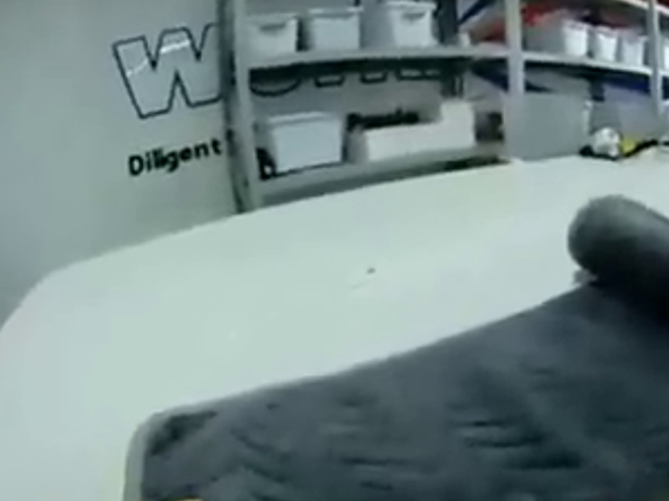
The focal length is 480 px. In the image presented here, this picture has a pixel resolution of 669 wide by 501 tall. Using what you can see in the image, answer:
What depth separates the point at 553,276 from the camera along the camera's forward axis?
37.5cm

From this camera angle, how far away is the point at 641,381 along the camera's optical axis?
194 mm

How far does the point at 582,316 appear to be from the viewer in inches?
10.68

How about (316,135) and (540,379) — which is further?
(316,135)

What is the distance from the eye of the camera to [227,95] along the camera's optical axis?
8.213ft

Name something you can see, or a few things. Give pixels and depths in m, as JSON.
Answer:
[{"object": "large white table", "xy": [316, 271], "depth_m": 0.506}, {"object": "herringbone weave", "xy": [470, 461], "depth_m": 0.169}]

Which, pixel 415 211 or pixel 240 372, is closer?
pixel 240 372

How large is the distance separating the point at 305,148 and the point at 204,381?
212.8cm

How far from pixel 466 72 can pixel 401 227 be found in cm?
270.7

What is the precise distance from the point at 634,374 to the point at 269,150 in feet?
7.381

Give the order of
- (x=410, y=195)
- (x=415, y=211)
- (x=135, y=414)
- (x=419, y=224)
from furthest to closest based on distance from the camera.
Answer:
(x=410, y=195), (x=415, y=211), (x=419, y=224), (x=135, y=414)

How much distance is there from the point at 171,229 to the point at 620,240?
2.513 meters

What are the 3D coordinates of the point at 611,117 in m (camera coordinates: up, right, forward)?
(0.978, 1.828, 2.776)

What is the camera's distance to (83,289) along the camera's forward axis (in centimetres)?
64.9

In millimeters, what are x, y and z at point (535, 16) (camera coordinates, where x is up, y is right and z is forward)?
(1878, 1417, 3155)

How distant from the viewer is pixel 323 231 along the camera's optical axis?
2.290 ft

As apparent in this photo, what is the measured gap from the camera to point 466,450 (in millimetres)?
176

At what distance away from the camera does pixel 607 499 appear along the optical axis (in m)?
0.130
